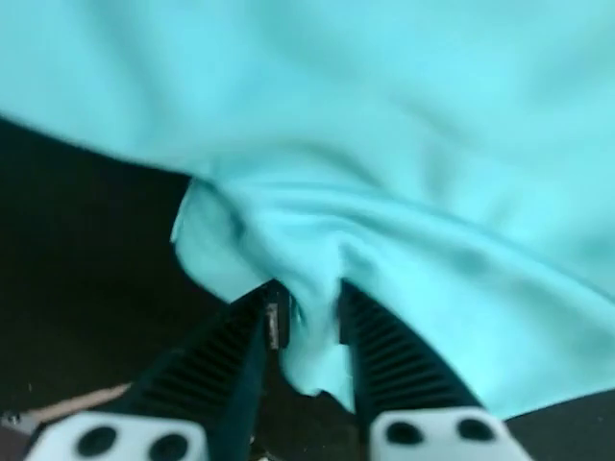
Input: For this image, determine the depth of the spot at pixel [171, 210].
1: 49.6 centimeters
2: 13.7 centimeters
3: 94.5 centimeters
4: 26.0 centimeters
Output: 2: 13.7 centimeters
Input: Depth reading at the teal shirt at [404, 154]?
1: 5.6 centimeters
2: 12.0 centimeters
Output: 2: 12.0 centimeters
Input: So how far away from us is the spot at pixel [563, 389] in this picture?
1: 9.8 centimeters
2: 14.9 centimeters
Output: 2: 14.9 centimeters
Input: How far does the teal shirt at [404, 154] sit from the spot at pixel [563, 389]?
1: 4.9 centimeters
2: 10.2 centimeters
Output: 2: 10.2 centimeters
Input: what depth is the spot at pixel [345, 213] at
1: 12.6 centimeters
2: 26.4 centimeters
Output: 1: 12.6 centimeters
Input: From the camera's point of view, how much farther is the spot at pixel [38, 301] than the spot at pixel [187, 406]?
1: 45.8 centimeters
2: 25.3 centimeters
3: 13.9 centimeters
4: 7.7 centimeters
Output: 4: 7.7 centimeters
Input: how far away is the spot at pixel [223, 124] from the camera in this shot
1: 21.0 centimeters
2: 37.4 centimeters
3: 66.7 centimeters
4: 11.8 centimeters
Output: 4: 11.8 centimeters
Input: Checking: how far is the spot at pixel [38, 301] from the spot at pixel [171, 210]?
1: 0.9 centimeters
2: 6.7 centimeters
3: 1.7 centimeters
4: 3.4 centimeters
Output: 2: 6.7 centimeters
